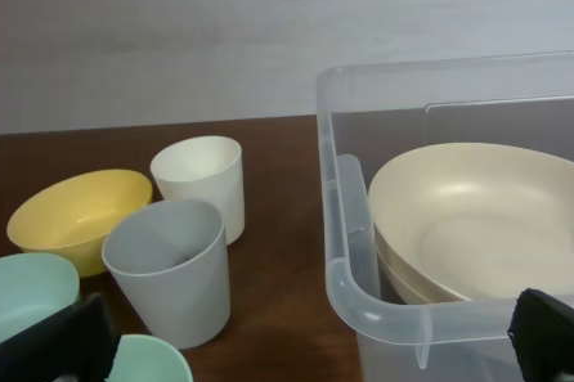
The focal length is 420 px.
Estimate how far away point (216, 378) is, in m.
0.269
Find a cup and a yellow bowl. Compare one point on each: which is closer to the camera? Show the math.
Cup: at (164, 248), depth: about 29.9 cm
Yellow bowl: at (61, 224), depth: about 39.7 cm
Compare the depths: 29.9 < 39.7
Answer: cup
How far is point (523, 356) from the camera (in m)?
0.091
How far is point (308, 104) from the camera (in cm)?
62.7
